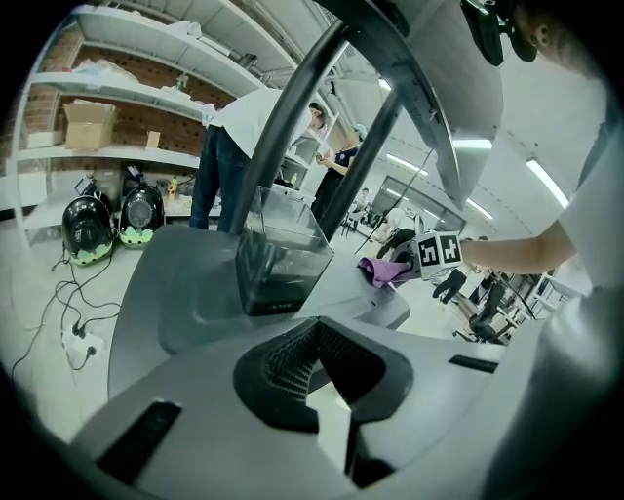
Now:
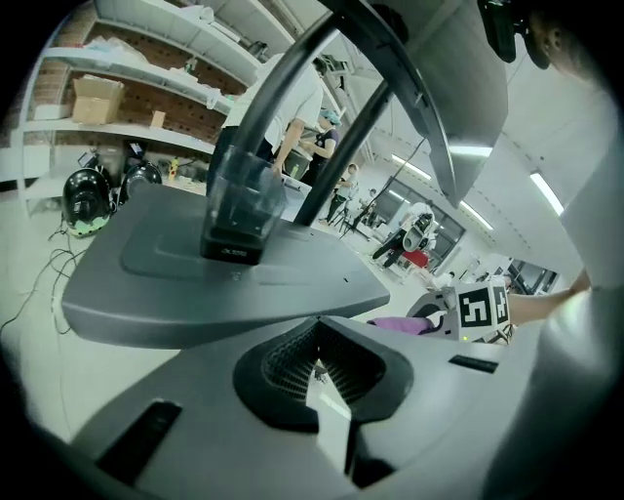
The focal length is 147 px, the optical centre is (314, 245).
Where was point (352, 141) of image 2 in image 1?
[367, 155]
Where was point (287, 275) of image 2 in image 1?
[329, 313]
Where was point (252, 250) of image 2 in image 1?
[296, 300]
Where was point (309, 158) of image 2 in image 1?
[307, 167]
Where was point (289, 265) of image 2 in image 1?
[326, 300]
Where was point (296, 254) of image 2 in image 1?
[328, 284]
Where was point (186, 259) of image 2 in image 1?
[234, 321]
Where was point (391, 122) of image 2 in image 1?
hidden
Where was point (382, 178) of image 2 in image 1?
[379, 177]
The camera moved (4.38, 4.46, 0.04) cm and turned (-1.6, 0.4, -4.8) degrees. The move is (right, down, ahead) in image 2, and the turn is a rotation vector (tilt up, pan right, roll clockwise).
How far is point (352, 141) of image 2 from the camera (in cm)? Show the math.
Same point in image 1: (367, 155)
Lens distortion: too large to triangulate
Estimated depth ≈ 29.8 cm
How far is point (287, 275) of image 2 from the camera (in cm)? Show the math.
Same point in image 1: (329, 313)
Lens distortion: small
Without the rotation = (329, 313) rotated by (1.6, -0.4, 4.8) degrees = (322, 309)
Disparity in x = 322 - 287 = 35 px
Pixels from centre = 322 - 314 = 8 px
Depth = (focal length × move right - pixels from centre × move ahead) / disparity = (147 × 4.38 - 8 × 0.04) / 35 = (643.86 - 0.32) / 35 = 643.54 / 35 = 18.4 cm
